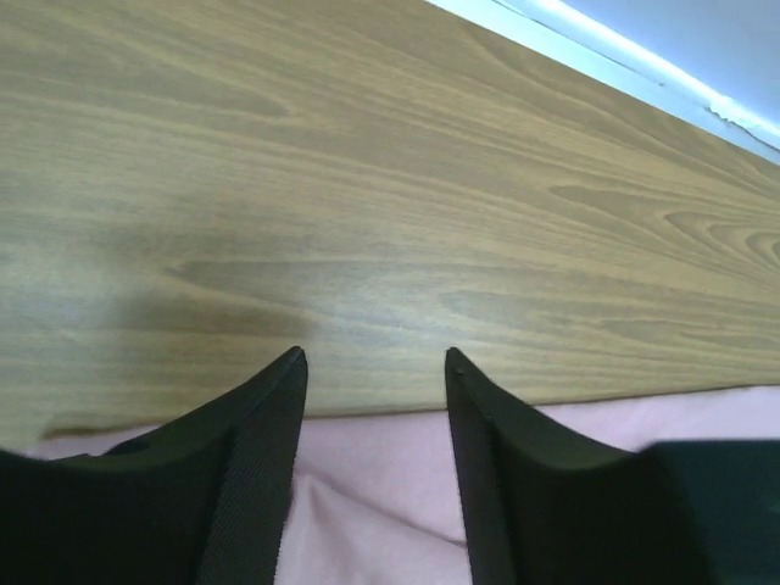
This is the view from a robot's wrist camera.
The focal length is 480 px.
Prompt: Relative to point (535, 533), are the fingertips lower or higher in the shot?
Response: Higher.

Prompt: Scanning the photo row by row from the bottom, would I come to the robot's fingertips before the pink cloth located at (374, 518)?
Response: No.

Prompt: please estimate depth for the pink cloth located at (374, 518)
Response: Roughly 8.8 in.

